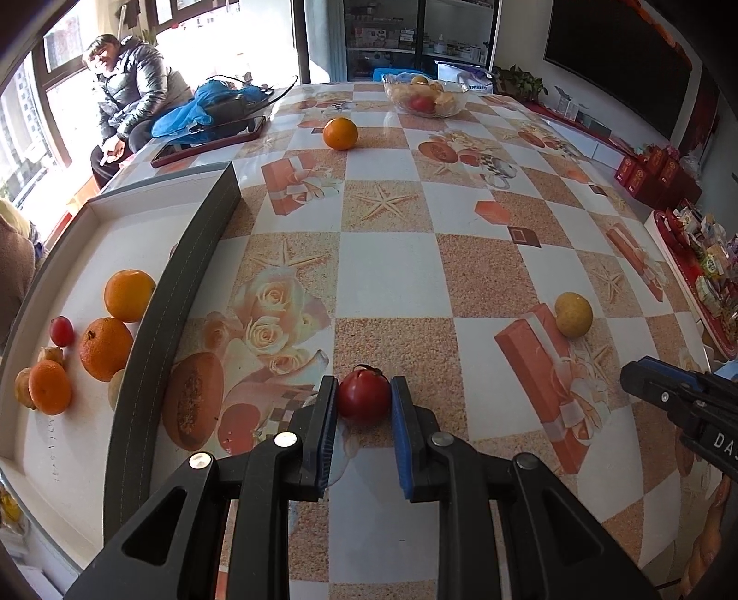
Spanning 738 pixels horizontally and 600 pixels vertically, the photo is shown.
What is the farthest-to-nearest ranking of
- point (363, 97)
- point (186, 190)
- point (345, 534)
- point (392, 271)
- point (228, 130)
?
point (363, 97) → point (228, 130) → point (186, 190) → point (392, 271) → point (345, 534)

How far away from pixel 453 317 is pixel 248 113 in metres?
0.407

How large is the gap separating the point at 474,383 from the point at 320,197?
16.7cm

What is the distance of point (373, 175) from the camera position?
218 millimetres

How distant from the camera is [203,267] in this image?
0.525 ft

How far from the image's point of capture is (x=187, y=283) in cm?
14.4

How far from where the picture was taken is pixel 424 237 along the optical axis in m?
0.178

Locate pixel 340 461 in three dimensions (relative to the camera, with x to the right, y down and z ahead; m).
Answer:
(-0.009, 0.062, 0.110)

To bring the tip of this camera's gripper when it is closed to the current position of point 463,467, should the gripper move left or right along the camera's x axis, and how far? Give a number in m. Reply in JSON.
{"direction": "right", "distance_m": 0.027}

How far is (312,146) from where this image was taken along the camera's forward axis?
252mm

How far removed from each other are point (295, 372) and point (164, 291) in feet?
0.268

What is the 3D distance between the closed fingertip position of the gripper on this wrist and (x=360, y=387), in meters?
0.025

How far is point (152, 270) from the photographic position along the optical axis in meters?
0.164

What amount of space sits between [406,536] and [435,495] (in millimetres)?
50

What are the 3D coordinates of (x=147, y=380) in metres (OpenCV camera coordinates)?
(-0.104, 0.032, 0.106)

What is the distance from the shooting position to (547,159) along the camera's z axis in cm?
26.9

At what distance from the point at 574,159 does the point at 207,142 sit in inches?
19.56

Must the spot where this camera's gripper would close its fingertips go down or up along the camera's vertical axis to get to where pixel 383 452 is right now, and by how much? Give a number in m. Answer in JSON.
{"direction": "down", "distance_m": 0.024}

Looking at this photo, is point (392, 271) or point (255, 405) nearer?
point (255, 405)

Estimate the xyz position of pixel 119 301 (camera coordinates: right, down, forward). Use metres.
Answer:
(-0.140, -0.008, 0.119)

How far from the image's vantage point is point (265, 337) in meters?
0.140

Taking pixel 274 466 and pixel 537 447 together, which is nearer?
pixel 274 466

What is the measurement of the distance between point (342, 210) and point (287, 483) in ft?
0.575

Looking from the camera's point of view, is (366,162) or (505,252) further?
(366,162)

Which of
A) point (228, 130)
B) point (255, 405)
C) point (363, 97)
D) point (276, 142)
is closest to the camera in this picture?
point (255, 405)

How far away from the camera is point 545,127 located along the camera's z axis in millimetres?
334

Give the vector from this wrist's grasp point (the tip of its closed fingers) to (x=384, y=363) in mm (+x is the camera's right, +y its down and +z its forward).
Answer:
(11, -11, 3)
